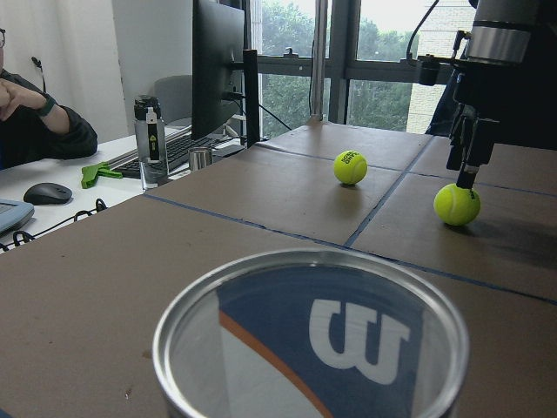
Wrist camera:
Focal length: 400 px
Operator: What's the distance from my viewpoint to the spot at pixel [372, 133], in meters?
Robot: I'd estimate 1.236 m.
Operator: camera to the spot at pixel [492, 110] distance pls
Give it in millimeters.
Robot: Roughly 523 mm from the viewpoint.
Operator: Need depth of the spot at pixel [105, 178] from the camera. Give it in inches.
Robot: Around 44.0 in.
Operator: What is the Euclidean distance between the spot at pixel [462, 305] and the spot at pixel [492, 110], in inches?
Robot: Somewhere around 10.0 in.
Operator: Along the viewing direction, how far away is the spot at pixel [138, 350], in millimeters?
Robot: 386 mm or so.
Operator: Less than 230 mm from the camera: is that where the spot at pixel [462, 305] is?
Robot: no
